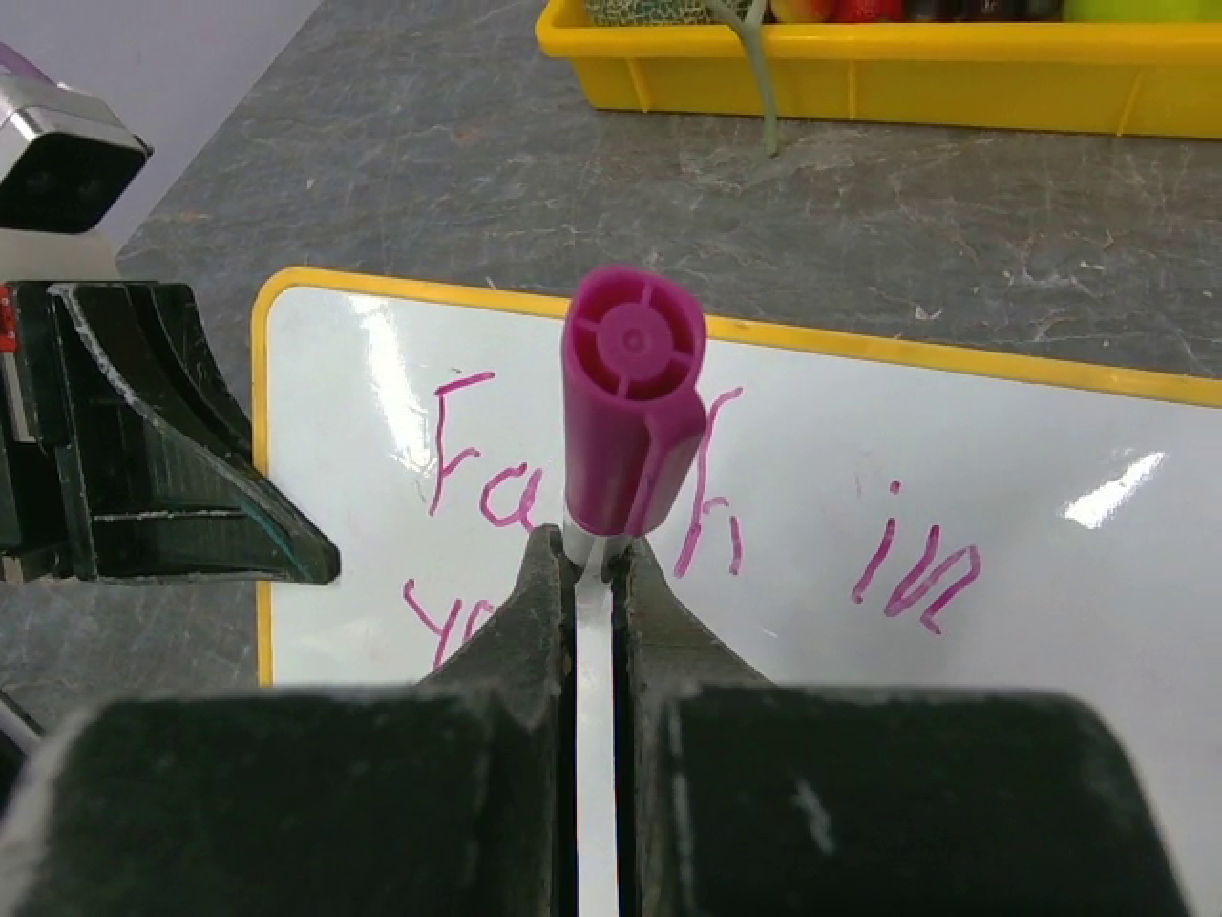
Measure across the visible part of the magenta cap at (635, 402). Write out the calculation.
True span ≈ 1.3 cm
Opposite edges: (564, 402), (699, 402)
Span in pixels = 699 - 564 = 135 px
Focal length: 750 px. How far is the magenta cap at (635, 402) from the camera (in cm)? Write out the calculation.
Distance = focal length · true span / span in pixels = 750 · 1.3 / 135 = 7.2 cm
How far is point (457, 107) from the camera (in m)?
0.53
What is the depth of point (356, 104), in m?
0.57
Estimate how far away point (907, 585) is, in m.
0.19
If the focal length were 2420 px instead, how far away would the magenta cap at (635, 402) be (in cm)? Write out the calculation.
Distance = focal length · true span / span in pixels = 2420 · 1.3 / 135 = 23.3 cm
